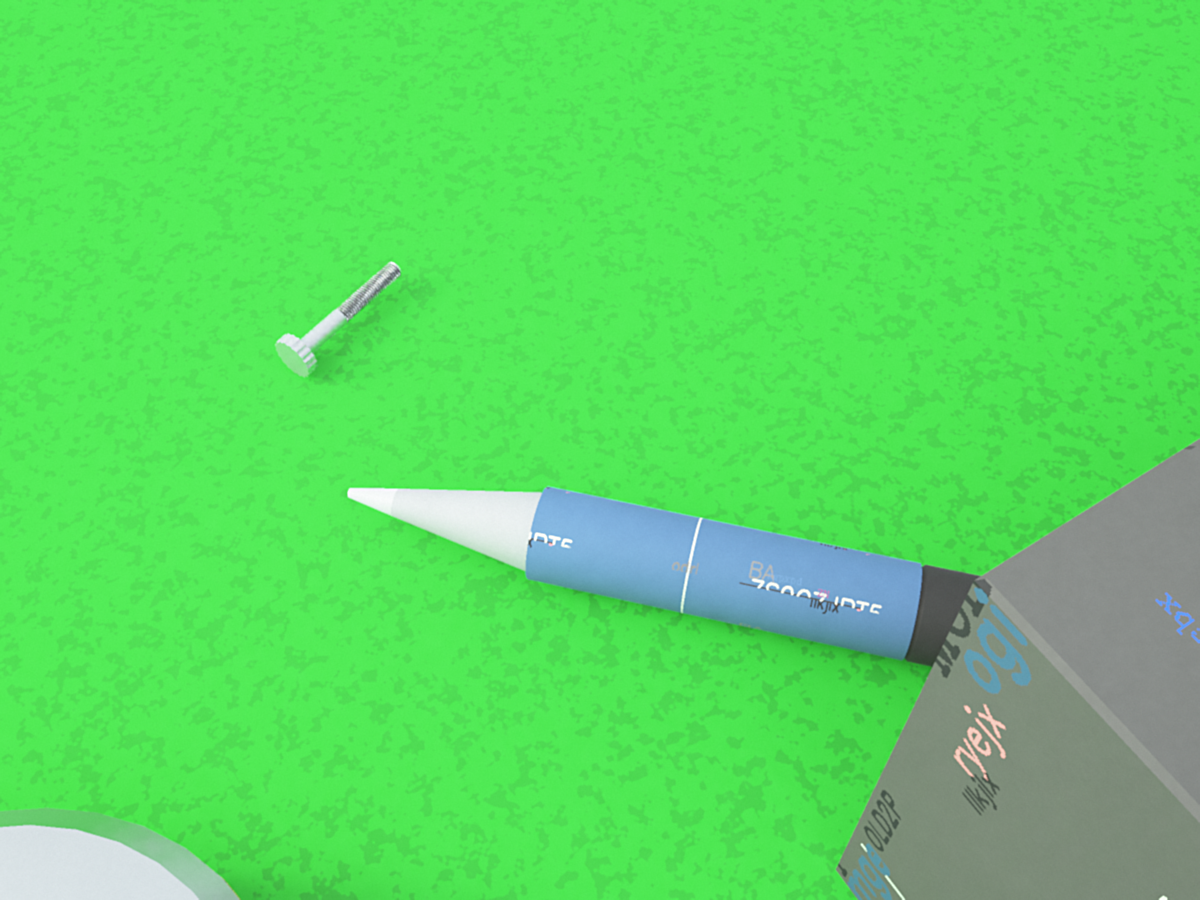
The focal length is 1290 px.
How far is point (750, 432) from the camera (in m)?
0.27
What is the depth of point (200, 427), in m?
0.27
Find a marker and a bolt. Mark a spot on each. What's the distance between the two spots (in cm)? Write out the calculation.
Marker: at (698, 566), depth: about 22.8 cm
Bolt: at (332, 323), depth: about 27.4 cm
Gap across the image: about 8.8 cm
Depth gap = 27.4 - 22.8 = 4.6 cm
Straight-line distance = sqrt(gap across the image^2 + depth gap^2) = sqrt(8.8^2 + 4.6^2) = 9.9 cm
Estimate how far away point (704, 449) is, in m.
0.26
